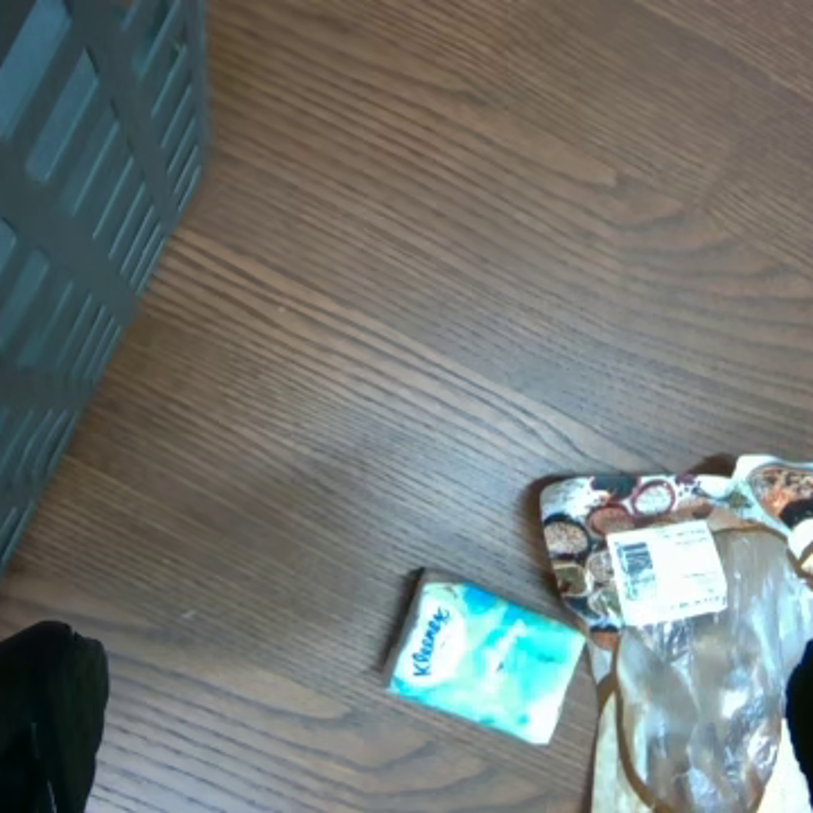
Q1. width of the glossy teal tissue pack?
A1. The width across the glossy teal tissue pack works out to 5.1 cm.

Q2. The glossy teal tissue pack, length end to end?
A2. In real life, the glossy teal tissue pack is about 7.5 cm long.

